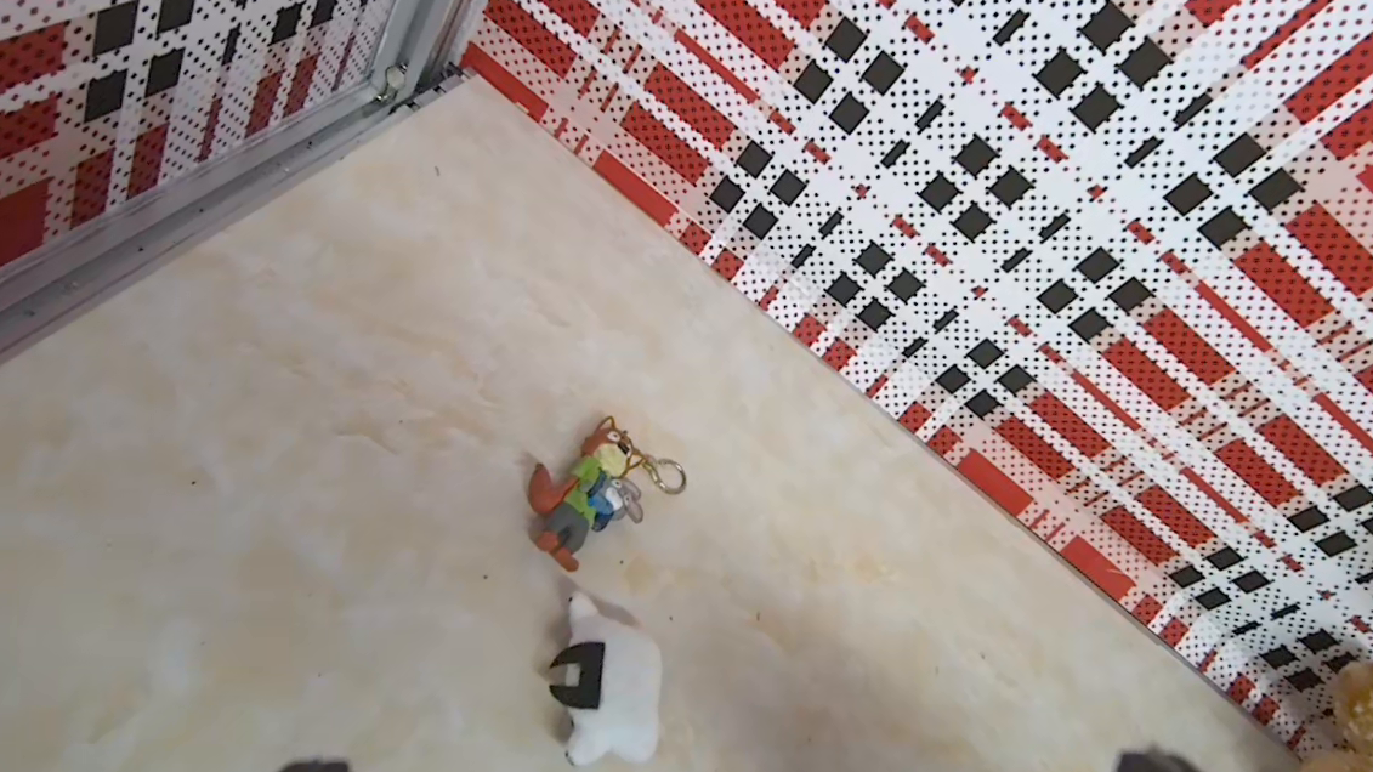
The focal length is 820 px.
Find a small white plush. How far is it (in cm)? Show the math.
Position in the image: (607, 687)
Opposite edges: (564, 678), (659, 680)
Size in pixels = sqrt((659 - 564)**2 + (680 - 678)**2) = 95 px
Physical size ~ 4.0 cm
Depth = focal length * physical size / size in pixels = 820 * 4.0 / 95 = 34.5 cm
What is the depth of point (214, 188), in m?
0.443
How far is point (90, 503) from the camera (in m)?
0.285
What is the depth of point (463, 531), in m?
0.360
